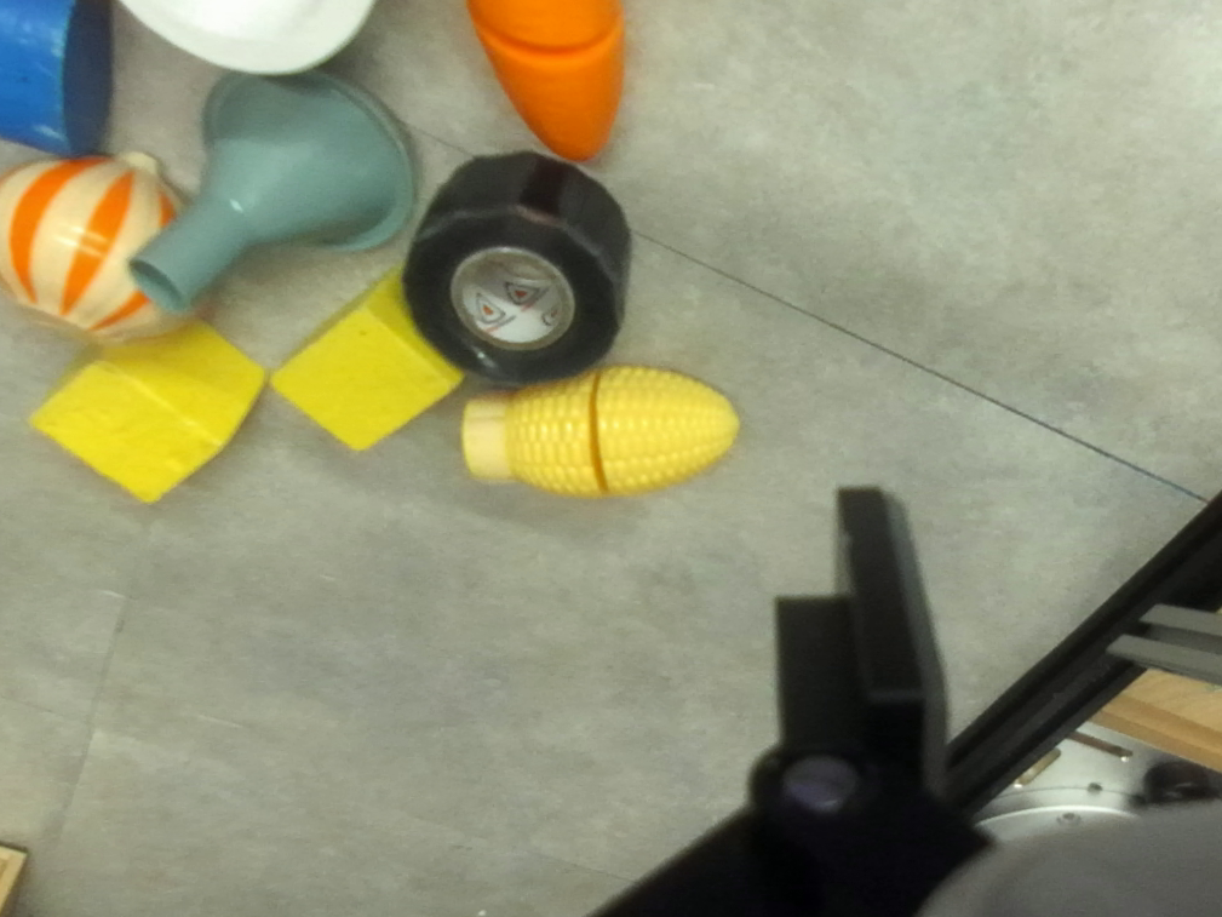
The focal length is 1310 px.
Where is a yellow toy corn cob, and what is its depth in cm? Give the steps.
Location: (619, 430)
Edge pixels: (462, 437), (738, 426)
Span in pixels = √((738 - 462)² + (437 - 426)²) = 276 px
Actual span ≈ 8.0 cm
Depth = focal length · actual span / span in pixels = 1310 · 8.0 / 276 = 38.0 cm
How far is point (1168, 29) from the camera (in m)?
0.315
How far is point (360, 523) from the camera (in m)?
0.443
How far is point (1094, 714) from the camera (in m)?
0.475
